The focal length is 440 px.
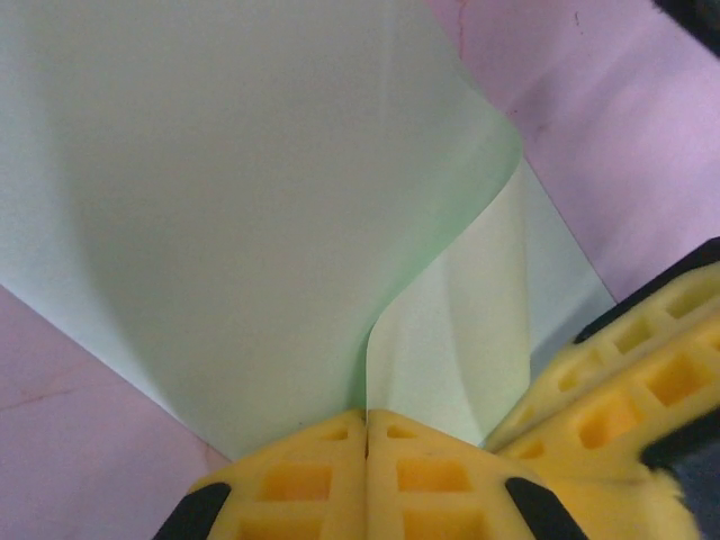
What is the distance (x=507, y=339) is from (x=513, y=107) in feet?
0.197

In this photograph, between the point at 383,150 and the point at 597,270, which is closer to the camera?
the point at 383,150

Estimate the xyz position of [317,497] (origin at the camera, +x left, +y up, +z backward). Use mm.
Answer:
(7, -37, -71)

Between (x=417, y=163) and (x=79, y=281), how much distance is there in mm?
71

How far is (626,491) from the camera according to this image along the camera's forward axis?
0.197 ft

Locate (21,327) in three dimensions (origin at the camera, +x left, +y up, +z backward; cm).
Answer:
(5.2, -0.9, -6.8)

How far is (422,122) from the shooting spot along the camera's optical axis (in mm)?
101

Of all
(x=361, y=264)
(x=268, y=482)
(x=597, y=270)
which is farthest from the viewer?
(x=597, y=270)

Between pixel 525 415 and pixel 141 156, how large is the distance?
94 millimetres

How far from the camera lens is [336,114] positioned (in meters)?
0.091

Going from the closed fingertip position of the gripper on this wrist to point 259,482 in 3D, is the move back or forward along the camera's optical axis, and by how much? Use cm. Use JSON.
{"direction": "back", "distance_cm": 2.9}

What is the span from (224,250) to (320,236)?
0.063 ft

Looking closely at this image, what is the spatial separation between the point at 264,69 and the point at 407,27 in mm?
36

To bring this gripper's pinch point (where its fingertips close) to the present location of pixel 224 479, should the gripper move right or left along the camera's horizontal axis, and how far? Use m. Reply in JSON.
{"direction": "left", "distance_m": 0.022}

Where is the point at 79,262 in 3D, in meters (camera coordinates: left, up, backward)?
(0.046, 0.001, -0.071)

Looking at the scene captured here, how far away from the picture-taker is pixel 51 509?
7.0 cm

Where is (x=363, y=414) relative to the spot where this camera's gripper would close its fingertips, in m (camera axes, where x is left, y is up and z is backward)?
(0.001, 0.006, 0.006)

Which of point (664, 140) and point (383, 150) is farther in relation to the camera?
point (664, 140)

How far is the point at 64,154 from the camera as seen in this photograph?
70mm

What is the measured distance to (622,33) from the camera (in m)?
0.135

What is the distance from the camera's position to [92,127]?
0.071m

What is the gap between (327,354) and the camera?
92 mm

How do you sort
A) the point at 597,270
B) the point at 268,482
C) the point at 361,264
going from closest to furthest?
the point at 268,482, the point at 361,264, the point at 597,270

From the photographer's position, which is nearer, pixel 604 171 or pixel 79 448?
pixel 79 448

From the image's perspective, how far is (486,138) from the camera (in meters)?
0.111

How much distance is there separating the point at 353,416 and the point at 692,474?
2.09 inches

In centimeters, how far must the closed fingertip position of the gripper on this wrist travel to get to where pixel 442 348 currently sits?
2.6
